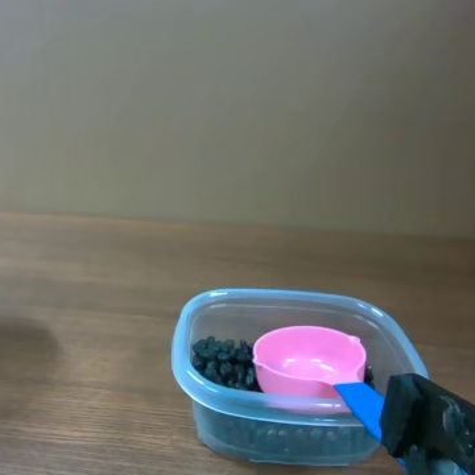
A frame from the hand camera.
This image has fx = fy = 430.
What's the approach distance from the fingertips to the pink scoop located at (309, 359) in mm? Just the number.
173
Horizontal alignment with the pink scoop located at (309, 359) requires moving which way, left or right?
right
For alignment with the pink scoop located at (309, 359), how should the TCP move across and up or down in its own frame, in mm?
right by 86 / down by 138
